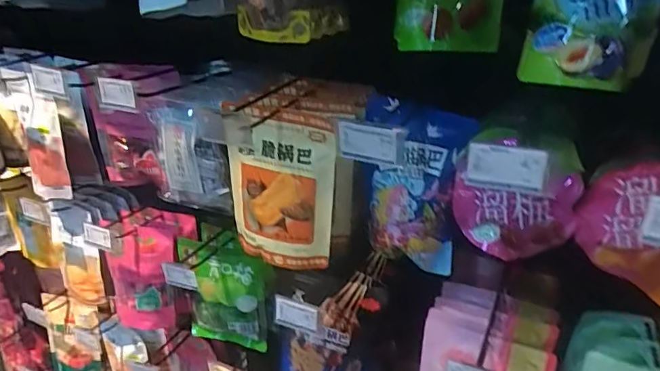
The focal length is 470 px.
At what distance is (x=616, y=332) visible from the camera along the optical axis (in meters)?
0.716

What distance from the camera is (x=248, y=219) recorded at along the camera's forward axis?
0.790 metres

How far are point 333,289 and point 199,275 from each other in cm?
27.1

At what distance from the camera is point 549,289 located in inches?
32.54

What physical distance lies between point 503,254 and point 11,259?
1.364 m

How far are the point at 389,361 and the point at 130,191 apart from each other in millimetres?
685

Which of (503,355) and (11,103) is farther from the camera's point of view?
(11,103)

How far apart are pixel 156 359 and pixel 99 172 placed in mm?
436

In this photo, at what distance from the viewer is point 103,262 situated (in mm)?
1015

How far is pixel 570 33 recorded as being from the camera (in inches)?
17.50

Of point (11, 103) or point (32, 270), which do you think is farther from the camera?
point (32, 270)

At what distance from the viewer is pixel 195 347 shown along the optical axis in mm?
1120

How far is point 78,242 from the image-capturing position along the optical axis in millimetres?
1028

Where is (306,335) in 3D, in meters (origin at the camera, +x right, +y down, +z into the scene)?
(-0.041, 0.263, 0.831)

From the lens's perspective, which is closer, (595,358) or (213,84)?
(595,358)

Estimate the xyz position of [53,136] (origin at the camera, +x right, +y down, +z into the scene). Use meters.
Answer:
(-0.532, -0.094, 0.911)

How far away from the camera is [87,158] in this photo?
1.024 m

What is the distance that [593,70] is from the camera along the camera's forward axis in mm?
454

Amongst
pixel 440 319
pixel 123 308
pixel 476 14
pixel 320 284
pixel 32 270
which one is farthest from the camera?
pixel 32 270

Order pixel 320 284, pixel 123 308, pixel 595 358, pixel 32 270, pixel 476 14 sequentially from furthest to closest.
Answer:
pixel 32 270, pixel 123 308, pixel 320 284, pixel 595 358, pixel 476 14

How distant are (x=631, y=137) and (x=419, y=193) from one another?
291 millimetres

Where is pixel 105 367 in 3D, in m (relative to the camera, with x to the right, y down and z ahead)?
(-0.619, 0.502, 1.306)

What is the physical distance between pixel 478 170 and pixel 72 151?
91.4 cm
